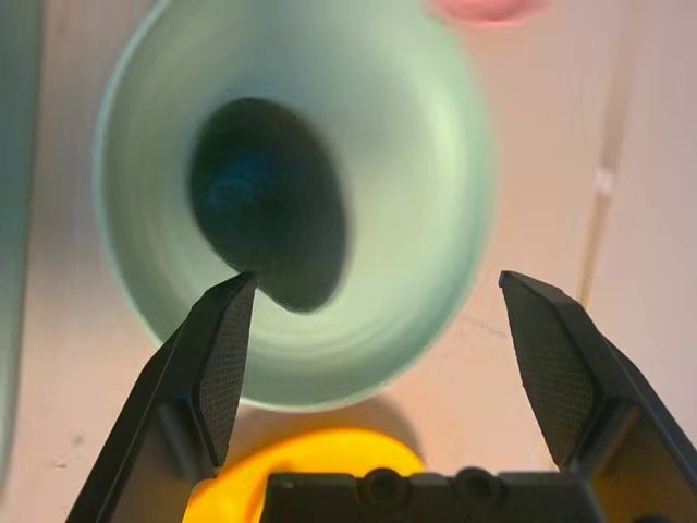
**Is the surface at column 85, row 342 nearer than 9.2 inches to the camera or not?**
Yes

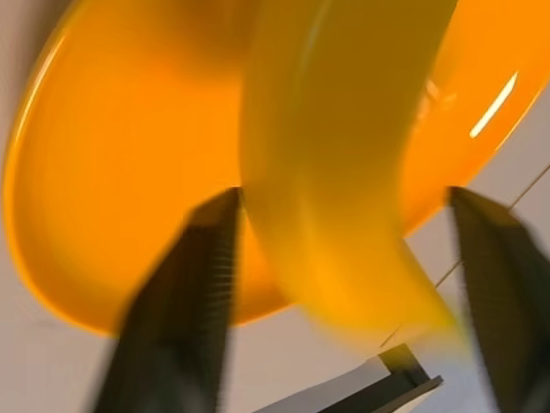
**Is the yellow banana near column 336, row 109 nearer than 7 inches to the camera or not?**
Yes

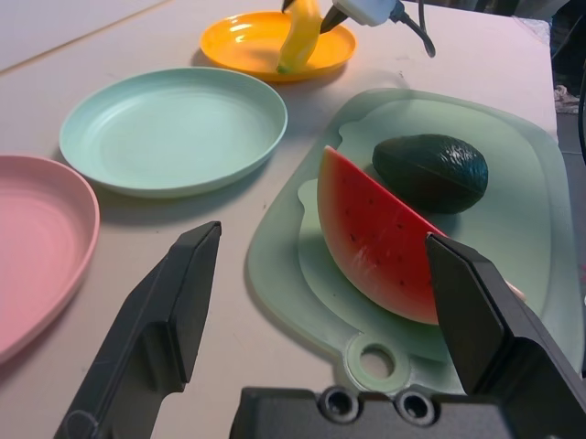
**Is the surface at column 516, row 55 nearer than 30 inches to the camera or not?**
Yes

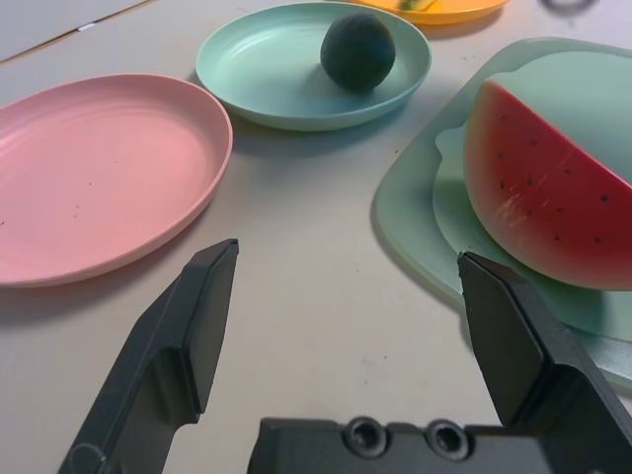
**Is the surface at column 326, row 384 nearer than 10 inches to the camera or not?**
Yes

